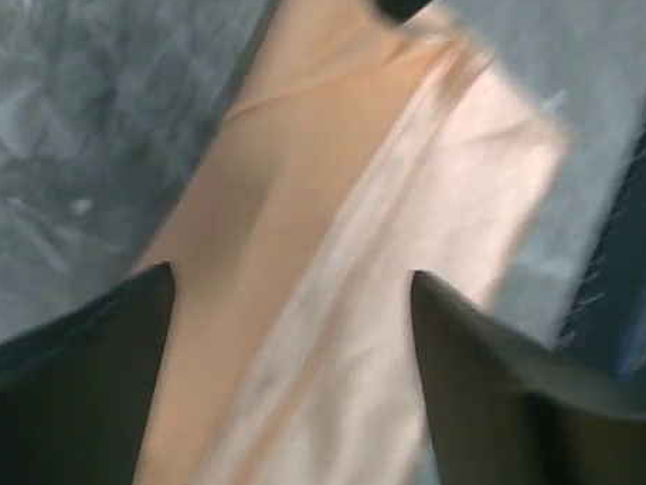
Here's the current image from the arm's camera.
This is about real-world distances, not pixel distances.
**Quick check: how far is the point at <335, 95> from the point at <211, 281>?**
Roughly 9.0 cm.

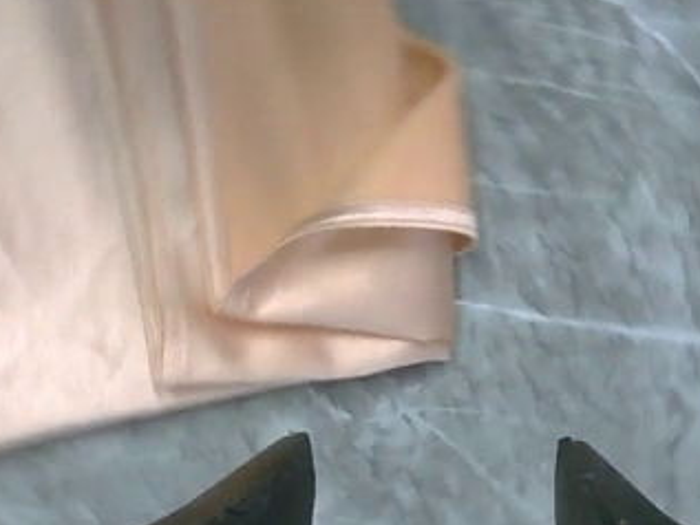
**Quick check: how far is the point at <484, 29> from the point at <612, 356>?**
Roughly 11.3 cm.

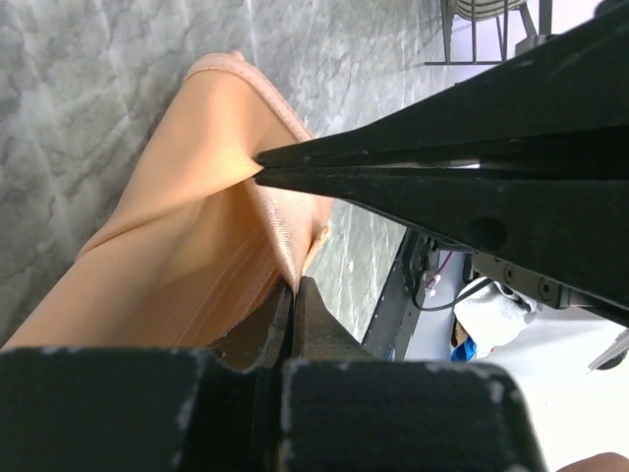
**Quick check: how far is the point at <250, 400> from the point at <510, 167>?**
Roughly 6.7 cm.

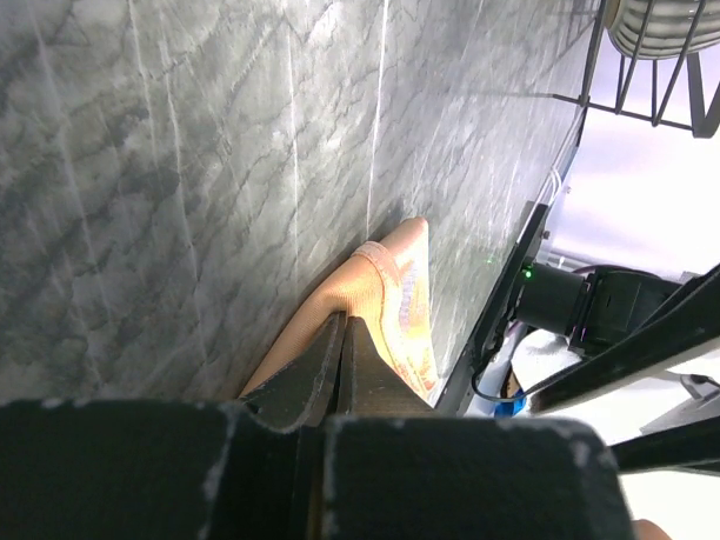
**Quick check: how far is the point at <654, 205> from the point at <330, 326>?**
Roughly 68.9 cm.

